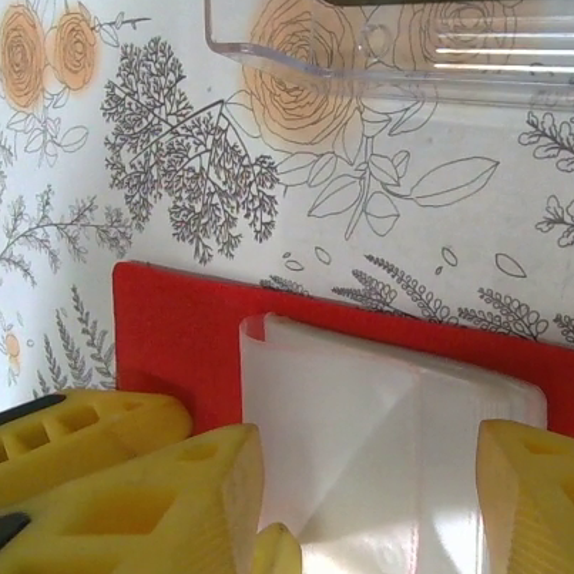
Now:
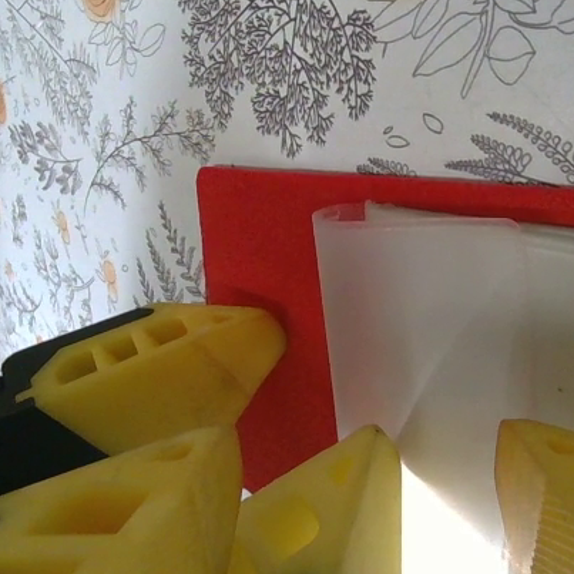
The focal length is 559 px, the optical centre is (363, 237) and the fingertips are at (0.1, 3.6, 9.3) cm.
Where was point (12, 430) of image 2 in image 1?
out of view
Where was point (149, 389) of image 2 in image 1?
[61, 478]
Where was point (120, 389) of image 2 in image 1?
[31, 478]
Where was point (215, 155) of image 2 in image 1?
[132, 252]
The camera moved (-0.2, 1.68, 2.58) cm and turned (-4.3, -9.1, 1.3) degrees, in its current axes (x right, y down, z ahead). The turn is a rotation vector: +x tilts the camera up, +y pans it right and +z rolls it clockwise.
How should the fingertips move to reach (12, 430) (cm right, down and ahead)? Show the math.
In image 1: out of view, so can't triangulate
Estimated depth ≈ 12.7 cm
Right of the camera ≈ -8.1 cm
Down from the camera ≈ 4.5 cm
Offset = (right, down, depth) - fingertips = (-8.1, 4.5, 12.7) - (0.1, 3.6, 9.3) = (-8.2, 0.9, 3.4) cm
Between the fingers? no
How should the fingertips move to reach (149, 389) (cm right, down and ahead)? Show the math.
In image 1: (61, 478)
Lens distortion: small
With the camera's turn undone = (61, 478) rotated by (4.3, 9.1, -1.3) degrees = (178, 421)
Parallax in y = 421 - 389 = 32 px
Pixels from centre = 421 - 237 = 184 px
Depth = (focal length · move down - pixels from centre · move ahead) / parallax = (559 · 1.68 - 184 · 2.58) / 32 = (939.12 - 474.72) / 32 = 464.4 / 32 = 14.5 cm
Right of the camera = (x - centre x) · depth / focal length = (149 - 363) · 14.5 / 559 = -5.6 cm
Down from the camera = (y - centre y) · depth / focal length = (389 - 237) · 14.5 / 559 = 3.9 cm
Offset = (right, down, depth) - fingertips = (-5.6, 3.9, 14.5) - (0.1, 3.6, 9.3) = (-5.7, 0.3, 5.2) cm
Between the fingers? no
